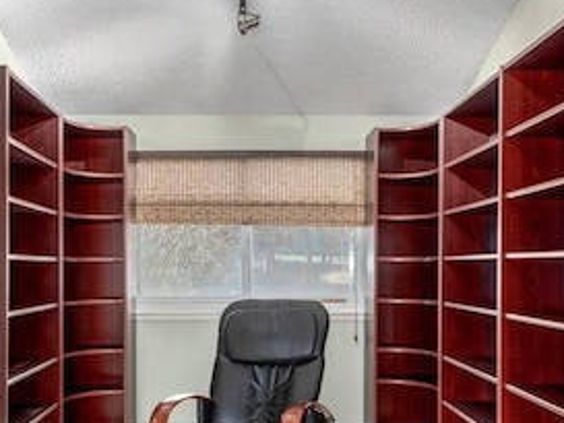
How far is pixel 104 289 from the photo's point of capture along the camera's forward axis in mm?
4362

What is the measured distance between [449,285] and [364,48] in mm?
1576

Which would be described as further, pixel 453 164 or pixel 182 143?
pixel 182 143

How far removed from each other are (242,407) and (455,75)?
2.67 metres

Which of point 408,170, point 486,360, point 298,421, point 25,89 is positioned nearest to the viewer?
point 298,421

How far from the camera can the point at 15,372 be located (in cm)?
308

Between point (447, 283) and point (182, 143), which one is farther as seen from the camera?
point (182, 143)

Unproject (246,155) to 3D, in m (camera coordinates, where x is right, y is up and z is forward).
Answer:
(-0.26, 0.38, 4.66)

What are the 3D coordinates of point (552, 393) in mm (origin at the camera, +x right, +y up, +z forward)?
(1149, -784, 2781)

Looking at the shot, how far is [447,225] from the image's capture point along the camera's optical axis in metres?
3.86

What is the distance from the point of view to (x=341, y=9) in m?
3.98

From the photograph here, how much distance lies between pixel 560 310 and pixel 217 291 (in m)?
2.44

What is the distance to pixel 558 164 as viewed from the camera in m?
3.10

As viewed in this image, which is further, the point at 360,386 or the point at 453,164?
the point at 360,386

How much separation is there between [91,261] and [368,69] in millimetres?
2201

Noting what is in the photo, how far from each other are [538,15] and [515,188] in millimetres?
1274

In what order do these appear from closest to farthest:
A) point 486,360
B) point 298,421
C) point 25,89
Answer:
point 298,421, point 25,89, point 486,360

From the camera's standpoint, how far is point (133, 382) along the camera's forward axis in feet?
14.6

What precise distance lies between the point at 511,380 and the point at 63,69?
3263 mm

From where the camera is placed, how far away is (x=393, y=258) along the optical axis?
433 centimetres

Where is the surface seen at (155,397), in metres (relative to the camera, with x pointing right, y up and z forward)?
(-0.90, -1.33, 4.46)

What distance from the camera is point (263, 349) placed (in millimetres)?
3192

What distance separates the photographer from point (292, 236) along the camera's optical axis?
4812mm
